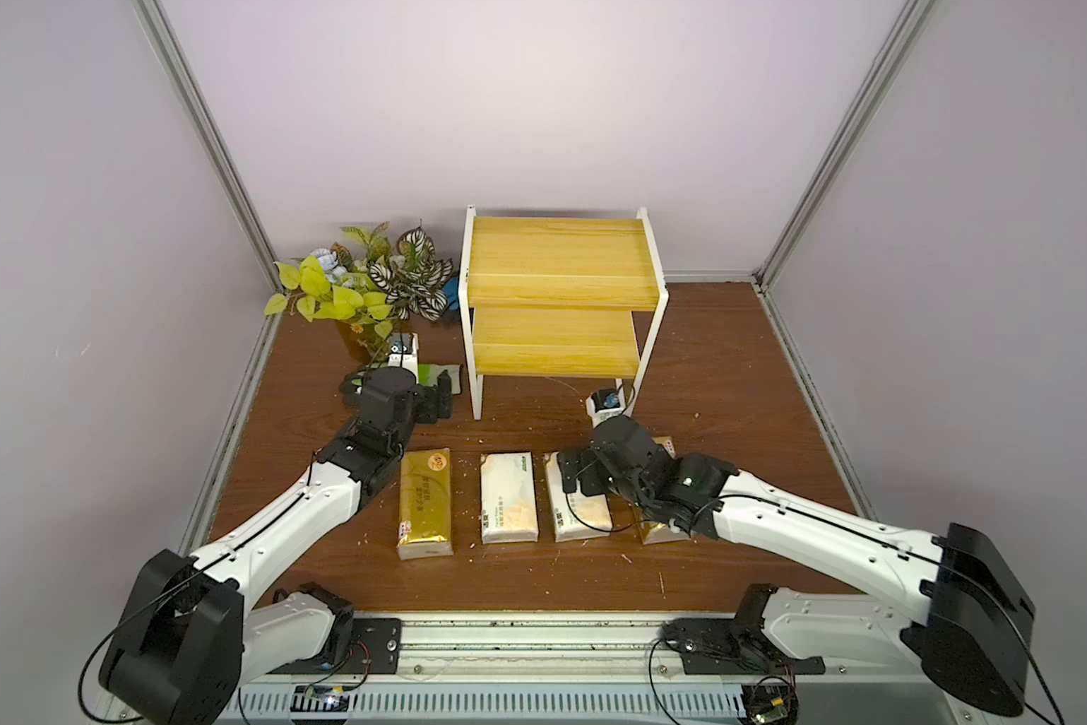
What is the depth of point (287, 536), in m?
0.496
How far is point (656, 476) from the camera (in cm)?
60.7
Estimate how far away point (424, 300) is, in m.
0.900
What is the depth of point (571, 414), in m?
1.004
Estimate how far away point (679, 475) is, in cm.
58.9
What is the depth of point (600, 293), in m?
0.752
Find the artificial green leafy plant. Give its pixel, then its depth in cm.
(370, 277), 84.9 cm
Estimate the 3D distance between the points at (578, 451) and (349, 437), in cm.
31.7
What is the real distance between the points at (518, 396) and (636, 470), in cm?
45.5
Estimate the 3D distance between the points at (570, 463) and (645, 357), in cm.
21.5
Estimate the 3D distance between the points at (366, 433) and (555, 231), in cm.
43.7
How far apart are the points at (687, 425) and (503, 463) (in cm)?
37.2
